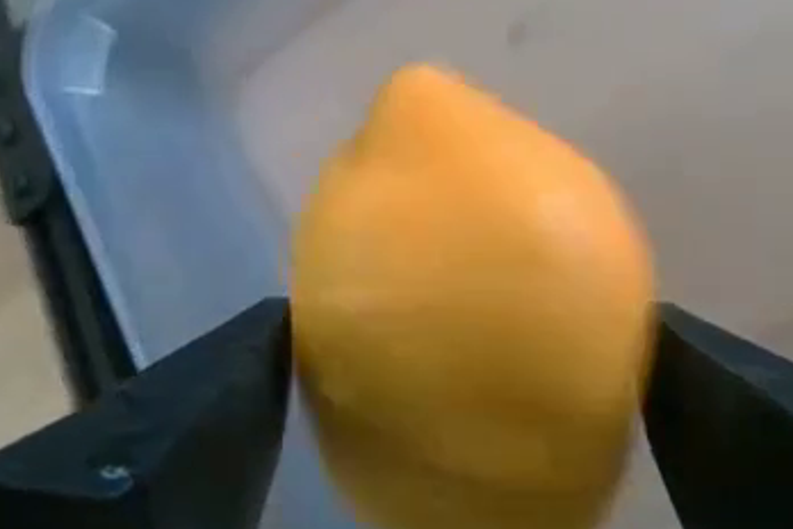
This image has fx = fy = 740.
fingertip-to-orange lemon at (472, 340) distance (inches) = 1.0
